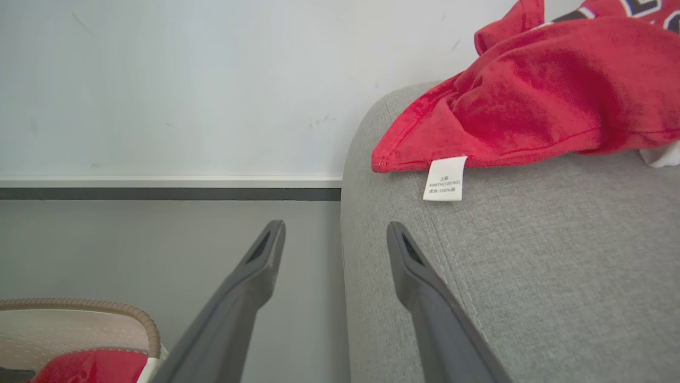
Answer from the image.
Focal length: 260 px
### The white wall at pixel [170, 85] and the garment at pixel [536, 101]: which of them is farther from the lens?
The white wall.

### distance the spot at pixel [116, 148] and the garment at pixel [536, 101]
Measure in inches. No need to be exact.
Approx. 27 inches.

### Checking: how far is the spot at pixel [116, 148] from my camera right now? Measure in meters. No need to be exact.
Approx. 0.51 meters.

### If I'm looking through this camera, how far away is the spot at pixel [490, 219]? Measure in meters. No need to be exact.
Approx. 0.15 meters.

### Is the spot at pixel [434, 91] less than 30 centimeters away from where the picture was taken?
Yes.

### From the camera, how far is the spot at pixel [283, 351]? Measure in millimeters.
Approx. 402 millimeters.

